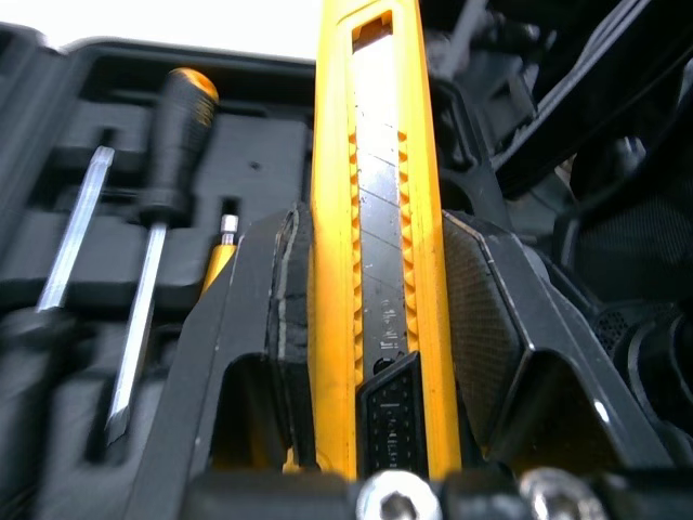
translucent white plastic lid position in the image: No translucent white plastic lid in view.
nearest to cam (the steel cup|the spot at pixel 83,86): Not in this picture.
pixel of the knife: 374,130
